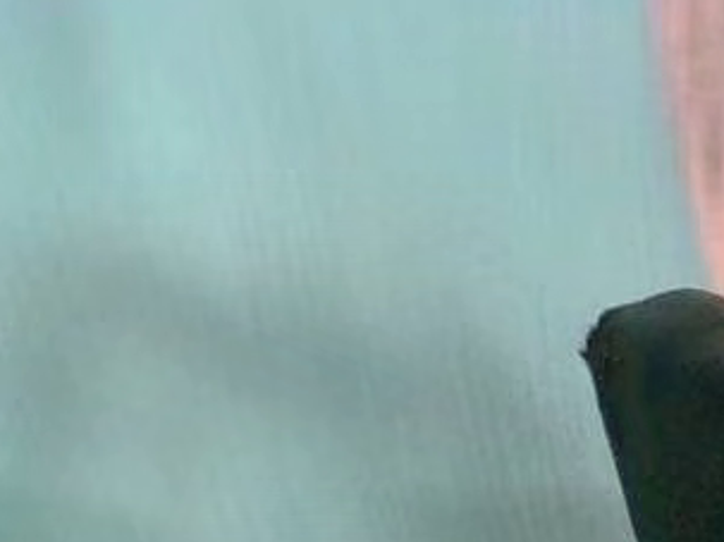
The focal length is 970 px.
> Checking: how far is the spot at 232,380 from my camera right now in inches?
6.6 in
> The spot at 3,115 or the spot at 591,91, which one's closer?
The spot at 3,115
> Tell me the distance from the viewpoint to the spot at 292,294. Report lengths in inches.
6.3 in
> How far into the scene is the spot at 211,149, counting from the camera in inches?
6.0 in
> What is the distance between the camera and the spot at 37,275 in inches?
6.1 in
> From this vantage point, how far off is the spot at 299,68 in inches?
6.2 in
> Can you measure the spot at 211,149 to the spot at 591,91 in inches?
2.5 in
